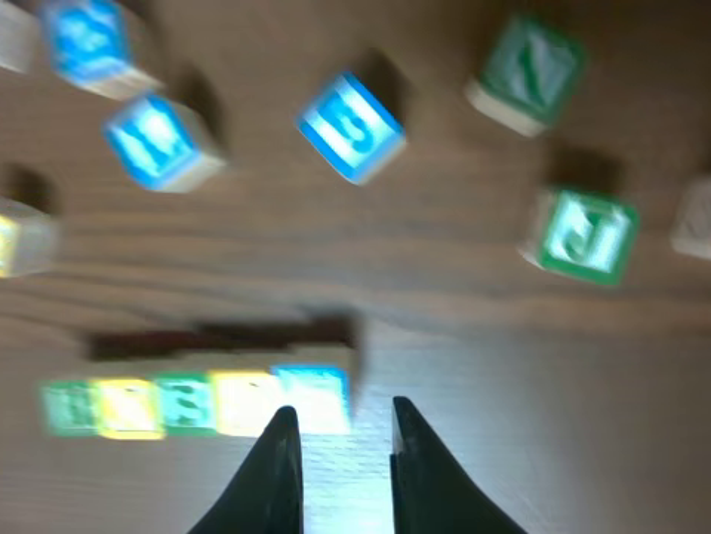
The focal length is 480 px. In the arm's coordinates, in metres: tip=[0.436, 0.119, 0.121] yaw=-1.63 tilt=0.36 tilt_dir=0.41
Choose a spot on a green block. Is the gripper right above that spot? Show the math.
Green block: pixel (590, 232)
Where the gripper would land: (379, 308)
Error right in the picture ≈ 0.080 m
Error up in the picture ≈ 0.039 m
Picture right, in the arm's axes = (cos(yaw), sin(yaw)) = (cos(-1.63), sin(-1.63)) = (-0.059, -0.998)
Picture up, in the arm's axes = (-sin(yaw), cos(yaw)) = (0.998, -0.059)
Move = error right × picture right + error up × picture up = 0.080 × (-0.059, -0.998) + 0.039 × (0.998, -0.059) = (0.034, -0.082) m
New position = tip + move = (0.436, 0.119) + (0.034, -0.082) = (0.470, 0.037) m
Distance to move = √(0.034² + (-0.082)²) = 0.089 m
Lined up (within 0.02 m)? 0.089 ≥ 0.02, so no
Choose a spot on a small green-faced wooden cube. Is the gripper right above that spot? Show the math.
Small green-faced wooden cube: pixel (520, 89)
Where the gripper would land: (379, 308)
Error right in the picture ≈ 0.053 m
Error up in the picture ≈ 0.091 m
Picture right, in the arm's axes = (cos(yaw), sin(yaw)) = (cos(-1.63), sin(-1.63)) = (-0.059, -0.998)
Picture up, in the arm's axes = (-sin(yaw), cos(yaw)) = (0.998, -0.059)
Move = error right × picture right + error up × picture up = 0.053 × (-0.059, -0.998) + 0.091 × (0.998, -0.059) = (0.088, -0.058) m
New position = tip + move = (0.436, 0.119) + (0.088, -0.058) = (0.524, 0.061) m
Distance to move = √(0.088² + (-0.058)²) = 0.105 m
Lined up (within 0.02 m)? 0.105 ≥ 0.02, so no
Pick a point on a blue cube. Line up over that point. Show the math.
Blue cube: pixel (350, 126)
Where the gripper would land: (379, 308)
Error right in the picture ≈ -0.012 m
Error up in the picture ≈ 0.079 m
Picture right, in the arm's axes = (cos(yaw), sin(yaw)) = (cos(-1.63), sin(-1.63)) = (-0.059, -0.998)
Picture up, in the arm's axes = (-sin(yaw), cos(yaw)) = (0.998, -0.059)
Move = error right × picture right + error up × picture up = -0.012 × (-0.059, -0.998) + 0.079 × (0.998, -0.059) = (0.080, 0.007) m
New position = tip + move = (0.436, 0.119) + (0.080, 0.007) = (0.516, 0.126) m
Distance to move = √(0.080² + 0.007²) = 0.080 m
Lined up already (within 0.02 m)? 0.080 ≥ 0.02, so no
